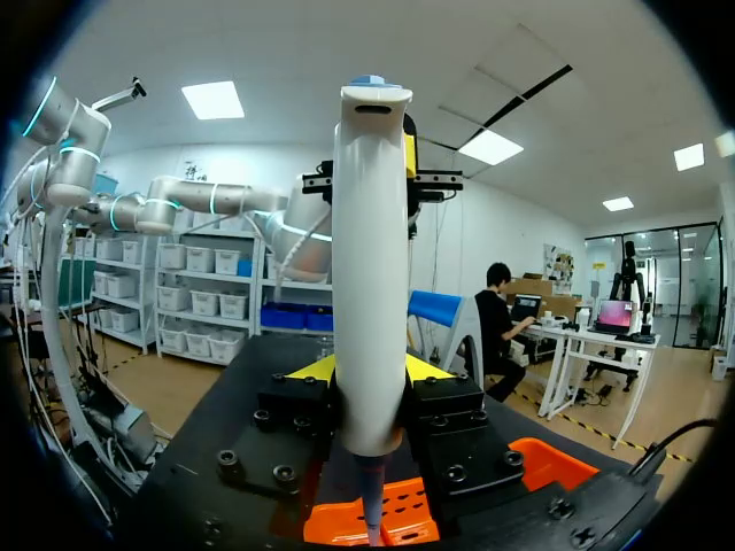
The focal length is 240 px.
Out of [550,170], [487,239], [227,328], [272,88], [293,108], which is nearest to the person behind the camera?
[272,88]

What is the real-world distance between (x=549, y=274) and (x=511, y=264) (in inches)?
45.97

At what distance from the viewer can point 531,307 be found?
1967mm

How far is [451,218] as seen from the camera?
3.166 m

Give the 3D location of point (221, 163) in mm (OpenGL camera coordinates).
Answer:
(-1895, 1324, -2398)

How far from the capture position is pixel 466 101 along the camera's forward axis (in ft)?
5.422

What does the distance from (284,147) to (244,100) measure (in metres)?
0.939

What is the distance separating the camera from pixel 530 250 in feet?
11.764

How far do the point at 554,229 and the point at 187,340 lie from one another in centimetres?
602.2

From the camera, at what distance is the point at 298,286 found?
2138 millimetres

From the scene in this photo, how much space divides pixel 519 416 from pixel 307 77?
2.388 metres

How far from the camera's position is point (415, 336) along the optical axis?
2.938 m

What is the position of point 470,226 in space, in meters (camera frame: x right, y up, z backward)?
(1.401, 0.610, -3.244)

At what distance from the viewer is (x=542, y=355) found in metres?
2.693

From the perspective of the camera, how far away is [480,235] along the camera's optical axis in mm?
3290

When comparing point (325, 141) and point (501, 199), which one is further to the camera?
point (501, 199)

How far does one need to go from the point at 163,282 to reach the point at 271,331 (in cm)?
157.0

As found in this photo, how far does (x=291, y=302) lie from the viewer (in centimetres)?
261.6

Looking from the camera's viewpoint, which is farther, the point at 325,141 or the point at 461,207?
the point at 461,207

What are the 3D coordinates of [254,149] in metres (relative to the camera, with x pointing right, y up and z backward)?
(-1.474, 1.493, -2.509)

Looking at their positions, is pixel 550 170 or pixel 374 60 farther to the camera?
pixel 550 170

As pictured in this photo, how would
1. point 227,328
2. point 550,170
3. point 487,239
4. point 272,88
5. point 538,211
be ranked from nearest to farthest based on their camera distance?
point 272,88, point 227,328, point 550,170, point 487,239, point 538,211

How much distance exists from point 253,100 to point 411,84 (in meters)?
1.493
